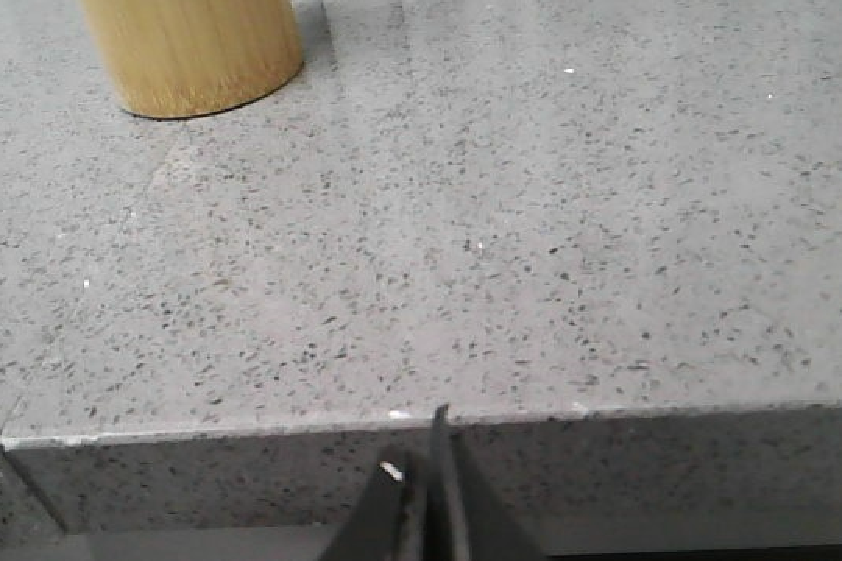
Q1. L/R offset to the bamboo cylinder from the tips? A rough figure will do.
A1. left 3 in

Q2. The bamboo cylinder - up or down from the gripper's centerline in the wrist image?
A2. up

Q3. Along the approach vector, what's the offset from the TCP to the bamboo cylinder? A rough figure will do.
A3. about 8 in

